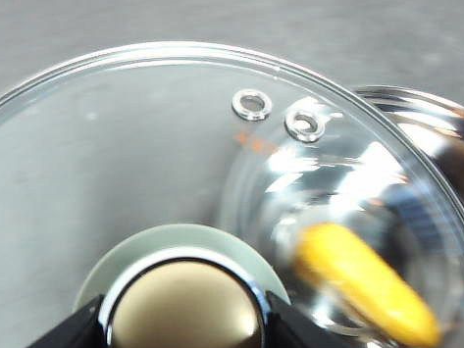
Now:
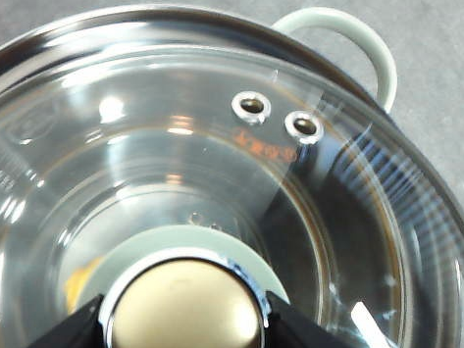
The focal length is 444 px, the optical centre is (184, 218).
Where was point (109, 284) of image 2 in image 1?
moved
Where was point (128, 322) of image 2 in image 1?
moved
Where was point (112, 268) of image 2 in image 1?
moved
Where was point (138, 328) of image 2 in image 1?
moved
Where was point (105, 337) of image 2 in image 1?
moved
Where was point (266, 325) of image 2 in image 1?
moved
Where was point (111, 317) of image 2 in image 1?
moved
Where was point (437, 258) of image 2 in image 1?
out of view
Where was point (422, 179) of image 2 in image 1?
out of view
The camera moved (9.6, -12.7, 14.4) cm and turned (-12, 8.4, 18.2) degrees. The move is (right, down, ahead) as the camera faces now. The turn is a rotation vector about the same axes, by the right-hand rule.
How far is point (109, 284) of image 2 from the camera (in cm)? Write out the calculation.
Match in image 1: it moved, so can't triangulate
Estimated depth ≈ 11.7 cm
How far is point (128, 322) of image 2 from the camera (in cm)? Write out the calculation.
Match in image 1: it moved, so can't triangulate
Estimated depth ≈ 10.5 cm
